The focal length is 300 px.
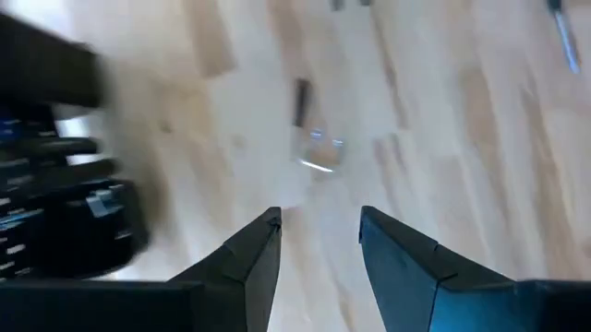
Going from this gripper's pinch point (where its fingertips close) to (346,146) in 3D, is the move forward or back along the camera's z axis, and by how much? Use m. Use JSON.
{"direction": "forward", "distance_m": 0.240}

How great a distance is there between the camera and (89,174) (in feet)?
0.98

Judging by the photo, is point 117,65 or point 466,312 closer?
point 466,312

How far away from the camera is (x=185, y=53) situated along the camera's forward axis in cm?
37.3

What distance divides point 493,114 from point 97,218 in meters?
0.43

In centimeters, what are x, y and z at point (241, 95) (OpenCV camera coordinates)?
(-6.8, -8.9, 36.6)

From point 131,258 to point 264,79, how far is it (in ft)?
0.81

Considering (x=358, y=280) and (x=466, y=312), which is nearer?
(x=466, y=312)

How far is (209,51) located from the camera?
36.7 cm

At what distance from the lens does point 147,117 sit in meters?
0.39

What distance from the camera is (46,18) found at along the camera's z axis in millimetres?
402

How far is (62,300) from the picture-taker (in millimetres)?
35

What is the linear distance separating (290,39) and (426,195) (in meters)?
0.24

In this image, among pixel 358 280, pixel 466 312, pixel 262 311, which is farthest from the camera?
pixel 358 280

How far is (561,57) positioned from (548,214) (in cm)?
16.4

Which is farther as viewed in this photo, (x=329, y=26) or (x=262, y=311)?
(x=329, y=26)

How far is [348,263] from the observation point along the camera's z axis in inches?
14.26

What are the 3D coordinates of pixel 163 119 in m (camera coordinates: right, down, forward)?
(-0.173, -0.064, 0.386)

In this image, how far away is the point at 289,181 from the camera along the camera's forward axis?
365 mm

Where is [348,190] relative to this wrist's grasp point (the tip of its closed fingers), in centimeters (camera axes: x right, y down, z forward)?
(5.0, 0.7, 24.4)

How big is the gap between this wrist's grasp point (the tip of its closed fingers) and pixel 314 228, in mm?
262

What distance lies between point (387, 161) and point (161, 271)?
1.092ft

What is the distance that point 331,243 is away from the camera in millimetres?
363

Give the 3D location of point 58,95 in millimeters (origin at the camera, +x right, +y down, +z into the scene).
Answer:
(-246, -75, 304)

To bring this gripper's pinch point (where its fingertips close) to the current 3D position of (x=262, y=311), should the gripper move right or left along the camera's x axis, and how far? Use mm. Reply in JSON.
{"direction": "left", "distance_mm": 19}

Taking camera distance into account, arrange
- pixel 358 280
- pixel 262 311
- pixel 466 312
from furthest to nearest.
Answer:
pixel 358 280 → pixel 262 311 → pixel 466 312

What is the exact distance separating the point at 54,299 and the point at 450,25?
38.3 cm
